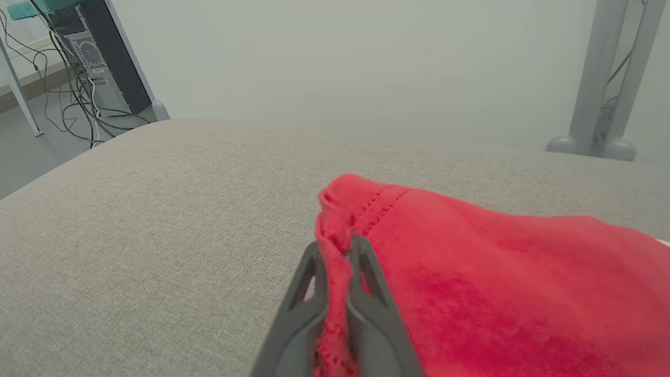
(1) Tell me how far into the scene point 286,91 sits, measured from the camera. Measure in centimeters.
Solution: 81.1 centimeters.
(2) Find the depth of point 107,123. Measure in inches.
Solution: 60.1 inches.
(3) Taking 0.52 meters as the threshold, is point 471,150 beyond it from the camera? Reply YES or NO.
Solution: NO.
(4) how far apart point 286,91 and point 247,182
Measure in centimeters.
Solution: 50.1 centimeters.
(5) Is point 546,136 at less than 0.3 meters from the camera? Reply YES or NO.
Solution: NO.
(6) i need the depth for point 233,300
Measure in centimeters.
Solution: 23.1 centimeters.
